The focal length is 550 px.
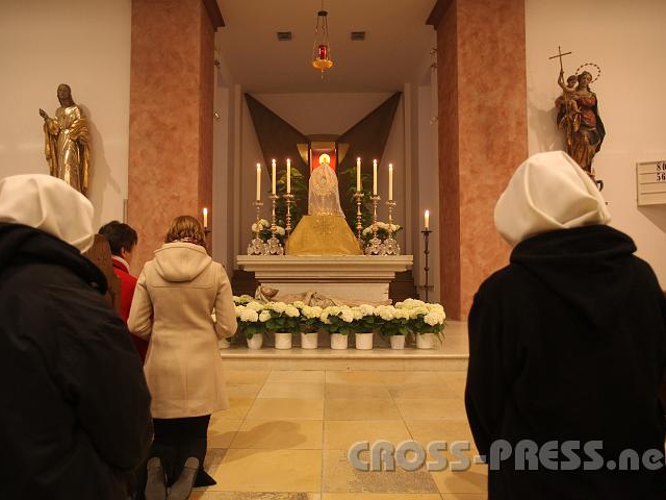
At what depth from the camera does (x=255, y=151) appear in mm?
15176

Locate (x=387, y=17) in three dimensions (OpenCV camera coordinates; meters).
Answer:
(1.08, -4.60, 10.81)

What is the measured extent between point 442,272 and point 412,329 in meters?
4.26

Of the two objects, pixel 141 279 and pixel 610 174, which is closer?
pixel 141 279

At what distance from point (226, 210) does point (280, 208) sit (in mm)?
4408

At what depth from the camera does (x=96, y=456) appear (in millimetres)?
1458

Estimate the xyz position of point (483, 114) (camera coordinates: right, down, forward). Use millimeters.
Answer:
(2544, -2300, 9290)

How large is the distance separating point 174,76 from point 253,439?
288 inches

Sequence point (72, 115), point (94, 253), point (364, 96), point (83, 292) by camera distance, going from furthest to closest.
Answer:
1. point (364, 96)
2. point (72, 115)
3. point (94, 253)
4. point (83, 292)

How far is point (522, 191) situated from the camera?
5.10ft

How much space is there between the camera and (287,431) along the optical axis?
3.81 m

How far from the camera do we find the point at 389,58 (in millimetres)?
12851

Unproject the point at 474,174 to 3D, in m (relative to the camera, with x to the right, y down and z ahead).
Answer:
(2.38, -1.27, 9.26)

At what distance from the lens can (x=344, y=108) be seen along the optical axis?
15.3 meters

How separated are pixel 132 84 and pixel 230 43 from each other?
3347mm

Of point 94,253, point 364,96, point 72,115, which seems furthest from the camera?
point 364,96

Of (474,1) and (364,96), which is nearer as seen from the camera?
(474,1)

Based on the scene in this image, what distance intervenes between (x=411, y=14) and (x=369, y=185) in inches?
213

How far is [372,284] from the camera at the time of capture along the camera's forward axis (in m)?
7.48

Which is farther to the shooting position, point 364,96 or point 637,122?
point 364,96

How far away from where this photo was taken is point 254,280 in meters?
13.0

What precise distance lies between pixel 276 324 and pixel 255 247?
5.64 ft

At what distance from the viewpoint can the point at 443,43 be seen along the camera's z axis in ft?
33.7
